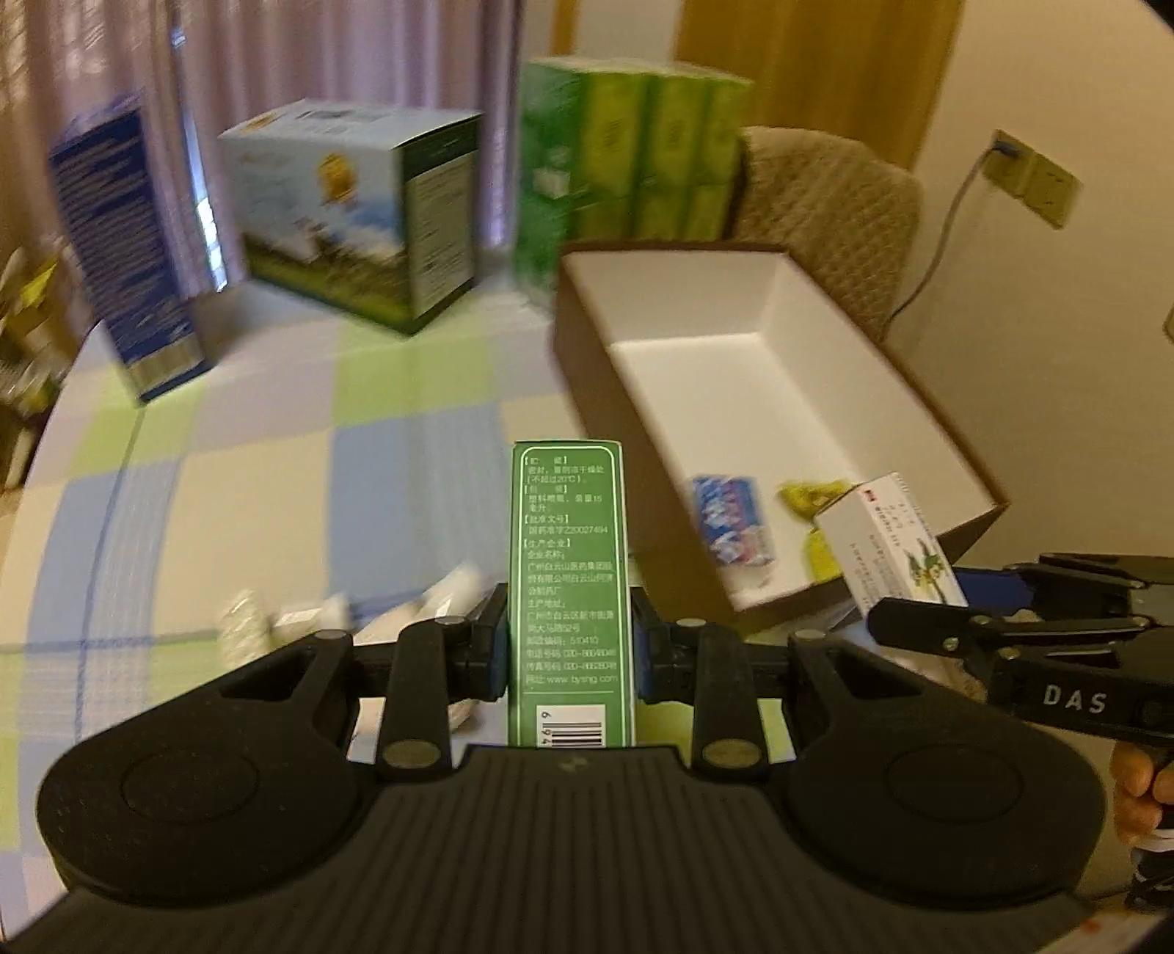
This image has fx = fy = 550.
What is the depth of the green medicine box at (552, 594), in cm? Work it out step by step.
Physical size: about 2.8 cm
Edge pixels: (509, 594), (628, 594)
Size in pixels = 628 - 509 = 119 px
Depth = focal length * physical size / size in pixels = 550 * 2.8 / 119 = 12.9 cm
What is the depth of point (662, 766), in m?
0.059
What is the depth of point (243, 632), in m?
0.277
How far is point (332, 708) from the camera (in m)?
0.074
